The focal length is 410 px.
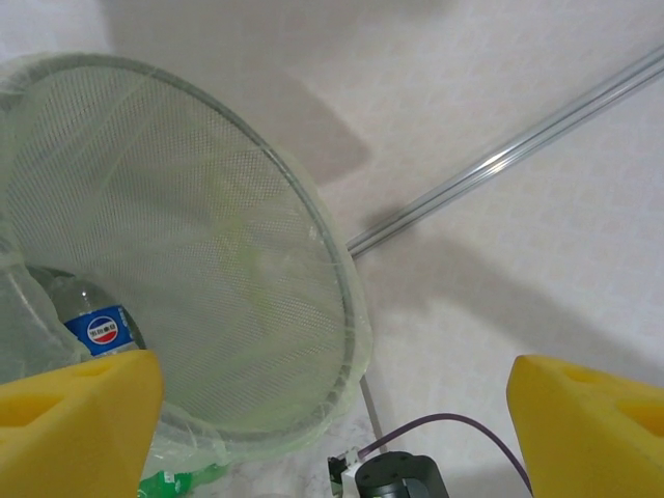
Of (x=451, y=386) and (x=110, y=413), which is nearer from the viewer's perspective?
(x=110, y=413)

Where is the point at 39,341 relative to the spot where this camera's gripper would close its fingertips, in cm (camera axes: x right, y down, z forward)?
(-10.5, 0.4, 4.9)

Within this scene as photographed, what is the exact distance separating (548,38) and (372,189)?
0.369 metres

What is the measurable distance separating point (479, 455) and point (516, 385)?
736mm

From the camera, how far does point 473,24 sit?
523 mm

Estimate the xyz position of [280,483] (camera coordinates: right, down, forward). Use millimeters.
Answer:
(-67, 319, 543)

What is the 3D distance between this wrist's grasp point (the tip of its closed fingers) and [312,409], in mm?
160

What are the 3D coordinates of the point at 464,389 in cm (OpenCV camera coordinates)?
(24.9, 26.5, 75.3)

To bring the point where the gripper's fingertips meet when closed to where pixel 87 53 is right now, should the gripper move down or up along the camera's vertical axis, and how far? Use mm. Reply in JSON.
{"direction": "up", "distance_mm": 141}

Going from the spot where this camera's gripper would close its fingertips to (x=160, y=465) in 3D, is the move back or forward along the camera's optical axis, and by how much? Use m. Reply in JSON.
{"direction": "forward", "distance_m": 0.089}

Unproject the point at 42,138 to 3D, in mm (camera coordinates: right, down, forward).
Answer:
(-180, -68, 251)

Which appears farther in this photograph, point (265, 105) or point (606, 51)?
point (606, 51)

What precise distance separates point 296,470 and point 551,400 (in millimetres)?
585

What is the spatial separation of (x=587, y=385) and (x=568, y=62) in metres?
0.723

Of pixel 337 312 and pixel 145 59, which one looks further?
pixel 145 59

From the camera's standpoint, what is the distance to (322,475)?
0.609m

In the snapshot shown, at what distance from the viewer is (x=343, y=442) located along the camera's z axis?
68.8 centimetres

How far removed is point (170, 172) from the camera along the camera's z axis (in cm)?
35.6

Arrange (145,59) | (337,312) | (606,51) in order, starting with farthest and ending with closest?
(606,51) > (145,59) > (337,312)

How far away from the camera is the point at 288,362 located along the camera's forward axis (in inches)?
13.04

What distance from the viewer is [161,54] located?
0.453 m

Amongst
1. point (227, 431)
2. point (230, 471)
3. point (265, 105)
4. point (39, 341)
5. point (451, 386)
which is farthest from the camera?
point (451, 386)

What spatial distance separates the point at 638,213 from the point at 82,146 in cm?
77.5

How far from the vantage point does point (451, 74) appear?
1.938ft

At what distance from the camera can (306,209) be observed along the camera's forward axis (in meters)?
0.370

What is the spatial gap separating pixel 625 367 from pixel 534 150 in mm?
407

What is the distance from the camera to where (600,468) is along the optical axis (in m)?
0.063
